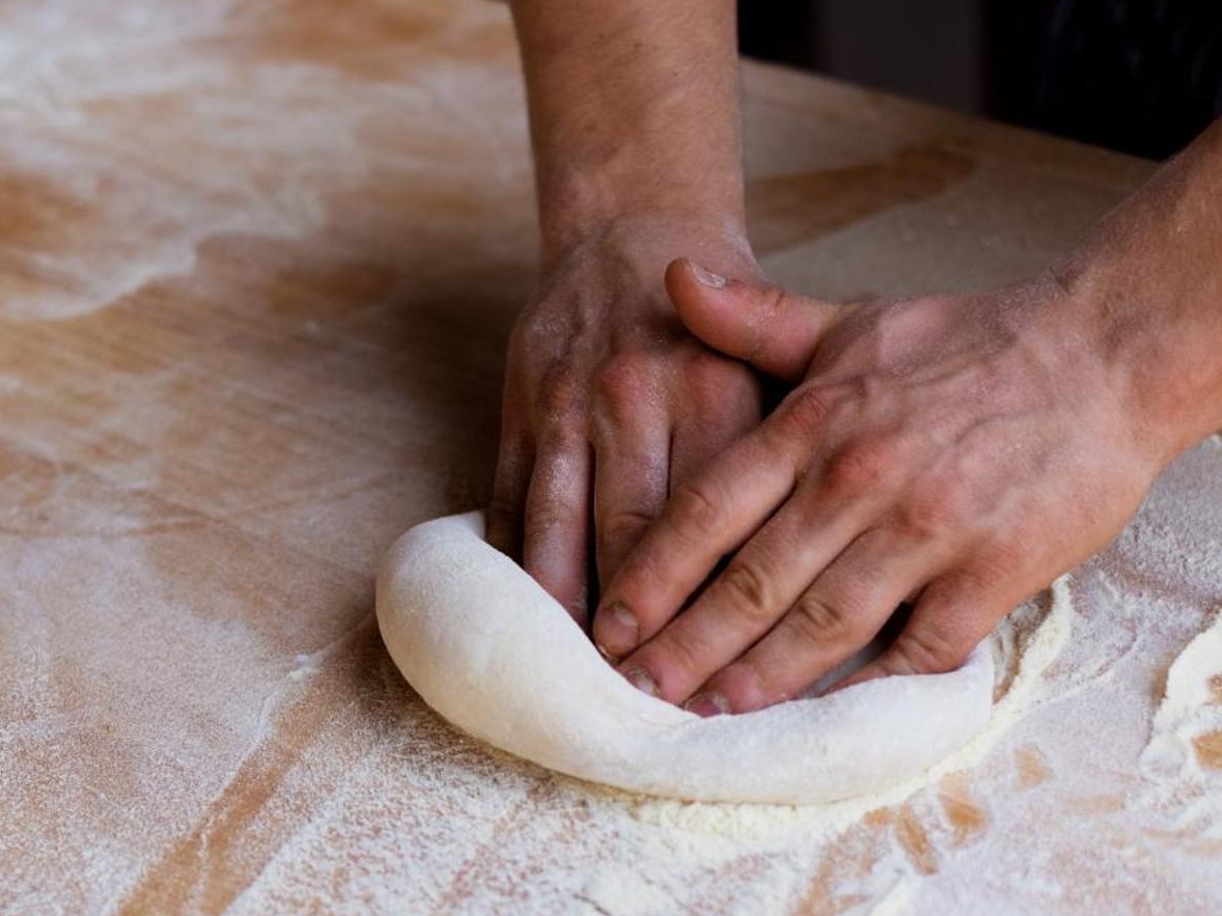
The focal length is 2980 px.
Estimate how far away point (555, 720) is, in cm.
93.8
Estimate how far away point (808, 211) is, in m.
1.197
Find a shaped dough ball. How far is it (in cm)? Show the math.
Pixel: (622, 726)
Edges: (378, 618), (934, 764)
Size in pixels = sqrt((934 - 378)**2 + (764 - 618)**2) = 575 px
Actual size ~ 18.2 cm
Distance from the camera = focal length * actual size / size in pixels = 2980 * 18.2 / 575 = 94.3 cm
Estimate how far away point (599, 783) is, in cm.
95.0
